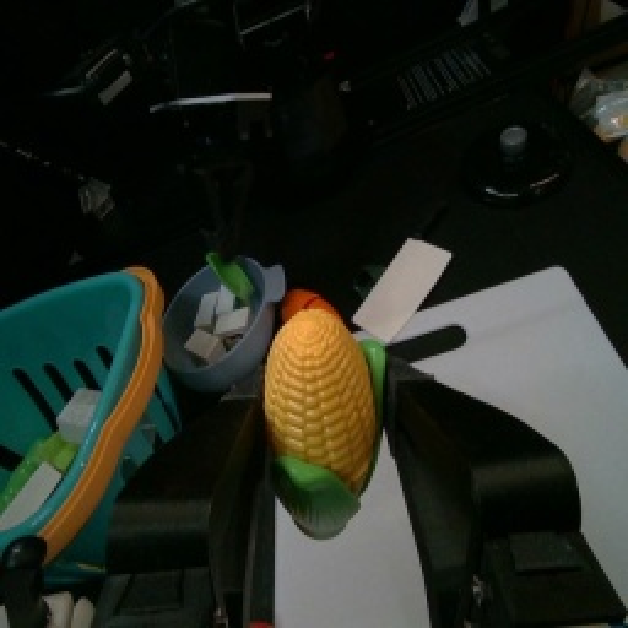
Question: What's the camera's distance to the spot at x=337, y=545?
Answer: 28.2 centimeters

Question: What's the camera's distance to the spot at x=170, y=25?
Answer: 29.8 centimeters

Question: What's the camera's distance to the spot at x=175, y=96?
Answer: 29.8 centimeters

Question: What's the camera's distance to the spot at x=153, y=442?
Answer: 32.2 centimeters

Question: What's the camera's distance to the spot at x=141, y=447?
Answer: 30.5 centimeters

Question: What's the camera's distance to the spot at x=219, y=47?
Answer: 30.6 centimeters

